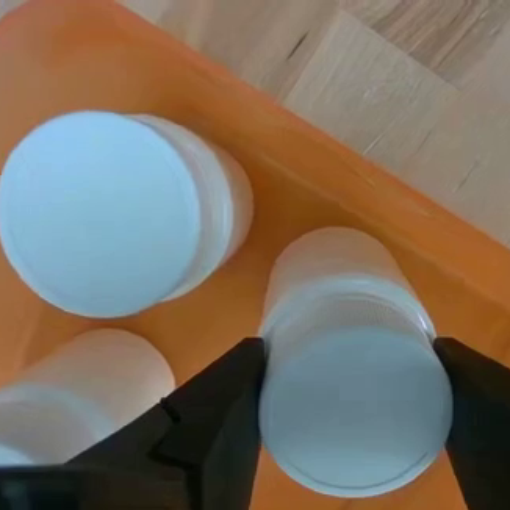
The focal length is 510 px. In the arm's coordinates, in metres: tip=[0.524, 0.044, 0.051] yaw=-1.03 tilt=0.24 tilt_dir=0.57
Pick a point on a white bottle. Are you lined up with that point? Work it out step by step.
White bottle: at (352, 390)
Where the gripper would land: (360, 367)
Offset right in the image ~ -0.003 m
Offset up in the image ~ 0.001 m
Image right, in the arm's axes = (cos(yaw), sin(yaw)) = (cos(-1.03), sin(-1.03)) = (0.515, -0.857)
Image up, in the arm's axes = (-sin(yaw), cos(yaw)) = (0.857, 0.515)
Move = offset right * image right + offset up * image up = -0.003 * (0.515, -0.857) + 0.001 * (0.857, 0.515) = (-0.001, 0.003) m
Goal = tip + move = (0.524, 0.044) + (-0.001, 0.003) = (0.523, 0.047) m
Distance to move = sqrt((-0.001)**2 + 0.003**2) = 0.003 m
Lined up (within 0.02 m)? 0.003 < 0.02, so yes
